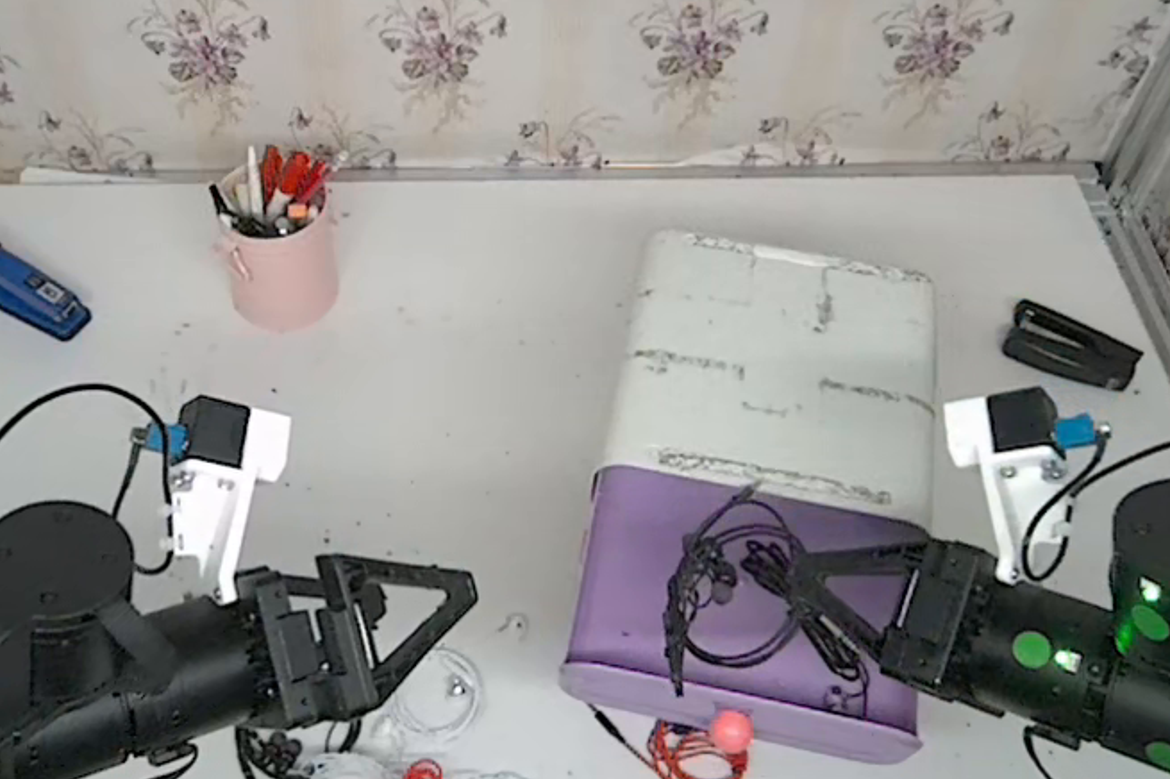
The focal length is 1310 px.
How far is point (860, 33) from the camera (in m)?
1.165
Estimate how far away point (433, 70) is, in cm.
119.1
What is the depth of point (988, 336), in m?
1.118
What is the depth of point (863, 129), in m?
1.243
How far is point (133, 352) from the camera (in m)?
1.114
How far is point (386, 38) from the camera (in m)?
1.164
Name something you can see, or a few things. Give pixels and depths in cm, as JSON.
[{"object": "black wired earphones coiled", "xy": [835, 667], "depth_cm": 77.0}, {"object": "blue stapler", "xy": [0, 281], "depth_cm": 110.9}, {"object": "red wired earphones coiled", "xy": [706, 765], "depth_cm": 87.9}, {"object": "red scissors in cup", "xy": [281, 177], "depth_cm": 108.1}, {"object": "black stapler", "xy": [1038, 333], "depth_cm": 109.3}, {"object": "pink pen cup", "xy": [277, 279], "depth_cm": 105.6}]
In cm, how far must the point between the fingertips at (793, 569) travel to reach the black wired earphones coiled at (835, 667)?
15.2
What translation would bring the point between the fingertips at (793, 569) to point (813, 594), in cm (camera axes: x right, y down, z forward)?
0.5, 0.9, -1.7
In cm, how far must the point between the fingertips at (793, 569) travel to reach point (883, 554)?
5.2
